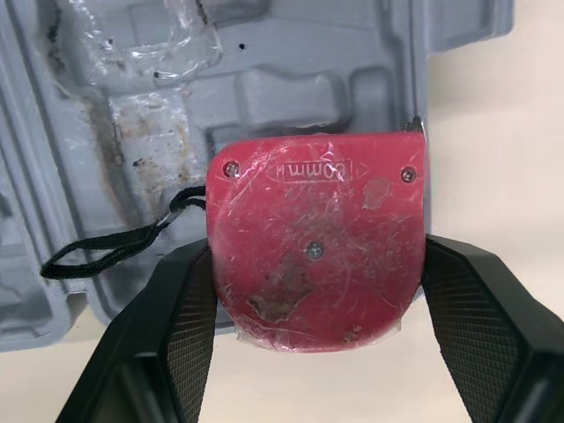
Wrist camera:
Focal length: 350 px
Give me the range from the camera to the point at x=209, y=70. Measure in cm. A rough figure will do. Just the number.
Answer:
11
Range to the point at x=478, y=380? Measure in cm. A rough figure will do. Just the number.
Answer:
7
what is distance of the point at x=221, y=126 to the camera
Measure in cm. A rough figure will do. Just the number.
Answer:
12
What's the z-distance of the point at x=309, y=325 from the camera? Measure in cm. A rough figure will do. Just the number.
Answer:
9
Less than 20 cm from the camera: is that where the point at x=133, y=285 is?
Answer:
Yes
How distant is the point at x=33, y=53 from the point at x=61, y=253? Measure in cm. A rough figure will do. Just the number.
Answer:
6
